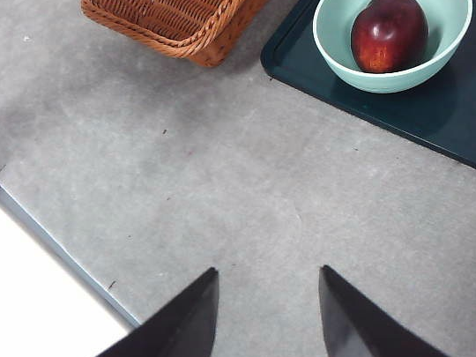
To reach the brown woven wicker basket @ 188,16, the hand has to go left.
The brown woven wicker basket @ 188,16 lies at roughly 45.5 centimeters from the camera.
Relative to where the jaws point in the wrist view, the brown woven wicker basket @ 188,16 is 8.7 centimeters up.
